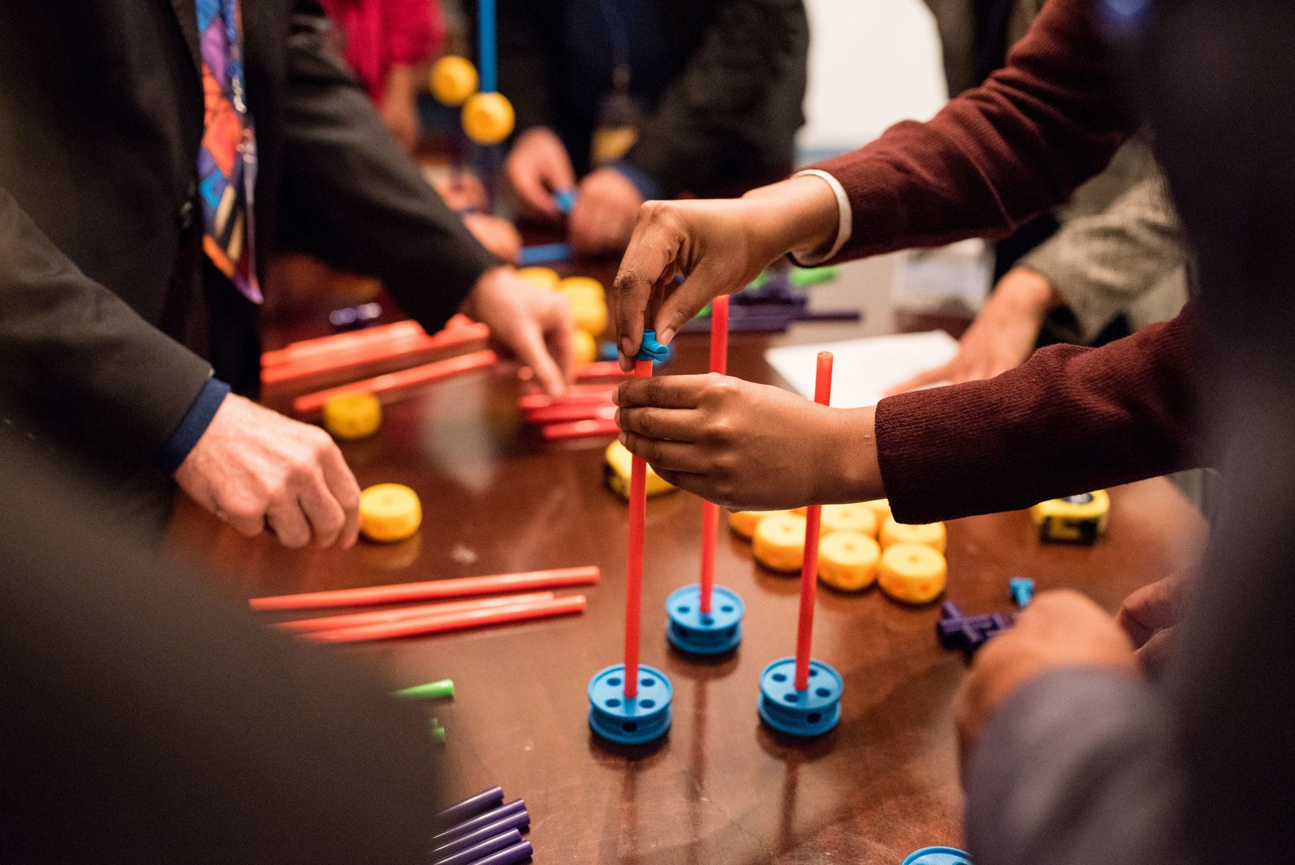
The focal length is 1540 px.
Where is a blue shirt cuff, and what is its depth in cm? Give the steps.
Location: (192, 425)
Edges: (163, 470), (222, 381)
Size in pixels = √((222 − 163)² + (470 − 381)²) = 107 px
Real size ≈ 6.5 cm
Distance from the camera = focal length × real size / size in pixels = 1540 × 6.5 / 107 = 93.6 cm
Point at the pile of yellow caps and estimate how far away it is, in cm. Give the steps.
Location: (854, 548)
Edges: (729, 525), (947, 569)
Size in pixels = √((947 − 729)² + (569 − 525)²) = 222 px
Real size ≈ 14.4 cm
Distance from the camera = focal length × real size / size in pixels = 1540 × 14.4 / 222 = 99.9 cm
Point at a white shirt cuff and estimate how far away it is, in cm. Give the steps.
Location: (840, 220)
Edges: (821, 263), (834, 177)
Size in pixels = √((834 − 821)² + (263 − 177)²) = 87 px
Real size ≈ 5.3 cm
Distance from the camera = focal length × real size / size in pixels = 1540 × 5.3 / 87 = 93.8 cm
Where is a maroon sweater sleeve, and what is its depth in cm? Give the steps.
Location: (1045, 427)
Edges: (882, 474), (1198, 381)
Size in pixels = √((1198 − 882)² + (474 − 381)²) = 329 px
Real size ≈ 17.0 cm
Distance from the camera = focal length × real size / size in pixels = 1540 × 17.0 / 329 = 79.6 cm
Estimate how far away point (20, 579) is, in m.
0.560
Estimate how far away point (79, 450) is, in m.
0.956
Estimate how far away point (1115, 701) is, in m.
0.613
